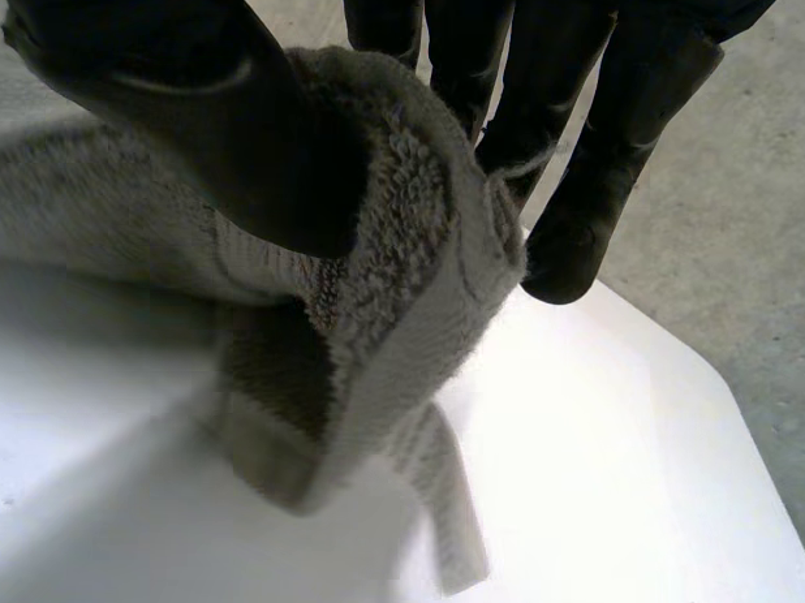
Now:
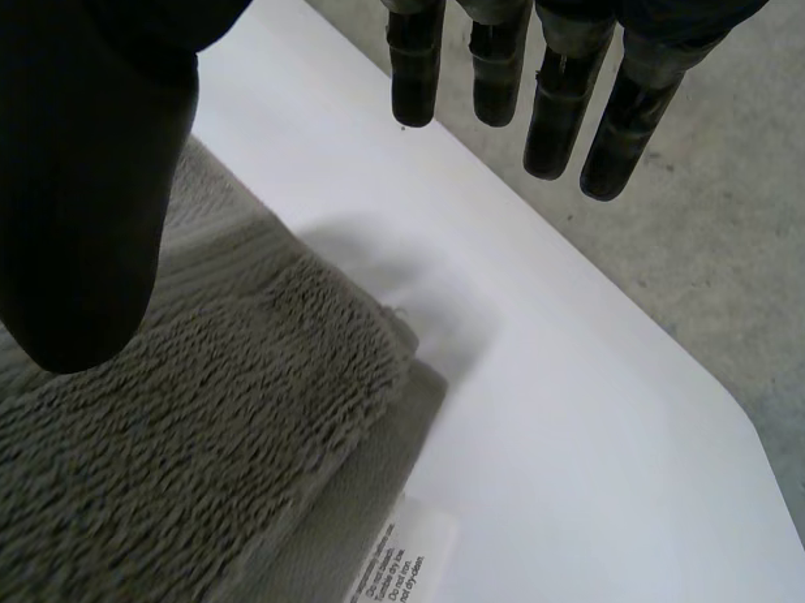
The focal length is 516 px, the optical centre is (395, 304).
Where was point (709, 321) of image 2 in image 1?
[680, 303]
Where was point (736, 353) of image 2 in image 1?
[706, 327]
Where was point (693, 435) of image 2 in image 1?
[672, 387]
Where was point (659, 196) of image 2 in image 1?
[628, 209]
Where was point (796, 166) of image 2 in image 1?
[727, 177]
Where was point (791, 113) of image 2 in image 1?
[717, 139]
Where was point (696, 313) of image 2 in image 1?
[669, 298]
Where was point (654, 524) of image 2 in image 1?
[642, 435]
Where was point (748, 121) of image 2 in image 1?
[687, 147]
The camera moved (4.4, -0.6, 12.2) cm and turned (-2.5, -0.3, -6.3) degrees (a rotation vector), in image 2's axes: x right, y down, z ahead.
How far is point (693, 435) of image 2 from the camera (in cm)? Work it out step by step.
Match in image 1: (672, 387)
Lens distortion: small
With the camera's turn undone = (672, 387) rotated by (2.5, 0.3, 6.3) degrees = (664, 394)
Parallax in y = 394 − 435 = -41 px
Pixels from centre = 394 − 304 = 90 px
Depth = (focal length × move down − pixels from centre × move ahead) / parallax = (516 × (-0.6) − 90 × 12.2) / (-41) = (-309.6 − 1098) / (-41) = -1407.6 / (-41) = 34.3 cm
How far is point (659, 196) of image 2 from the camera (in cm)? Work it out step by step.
Match in image 1: (628, 209)
Lens distortion: small
With the camera's turn undone = (628, 209) rotated by (2.5, 0.3, 6.3) degrees = (643, 212)
Parallax in x = 643 − 659 = -16 px
Pixels from centre = 643 − 395 = 248 px
Depth = (focal length × move right − pixels from centre × move ahead) / parallax = (516 × 4.4 − 248 × 12.2) / (-16) = (2270.4 − 3025.6) / (-16) = -755.2 / (-16) = 47.2 cm
